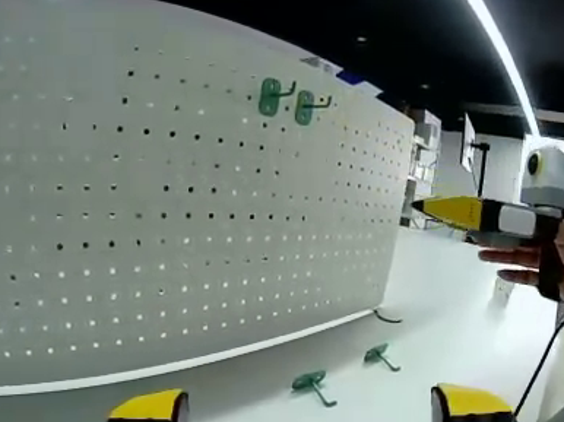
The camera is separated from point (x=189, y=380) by 0.30 m.
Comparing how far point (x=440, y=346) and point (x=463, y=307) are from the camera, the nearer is point (x=440, y=346).
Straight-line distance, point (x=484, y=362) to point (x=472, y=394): 0.42 m.
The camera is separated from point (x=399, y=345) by 0.43 m.
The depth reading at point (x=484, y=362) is 0.37 m.
